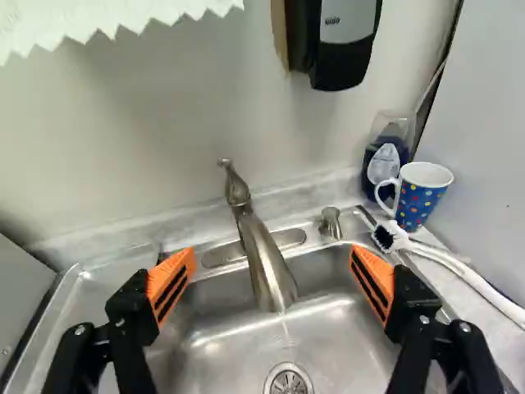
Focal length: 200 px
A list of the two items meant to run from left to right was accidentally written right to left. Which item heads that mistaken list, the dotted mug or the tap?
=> the dotted mug
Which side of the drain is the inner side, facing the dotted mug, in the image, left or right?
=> right
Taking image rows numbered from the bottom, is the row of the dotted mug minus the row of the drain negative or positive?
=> positive
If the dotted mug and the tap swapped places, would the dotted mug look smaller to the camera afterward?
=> no
